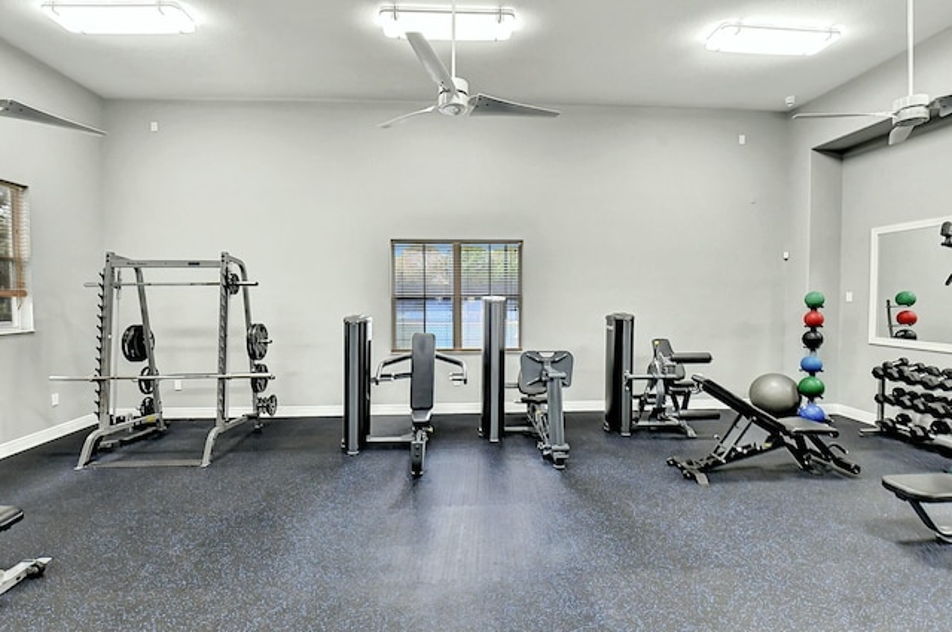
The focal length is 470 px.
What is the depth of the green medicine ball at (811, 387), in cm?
472.7
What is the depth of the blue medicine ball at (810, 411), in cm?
453.9
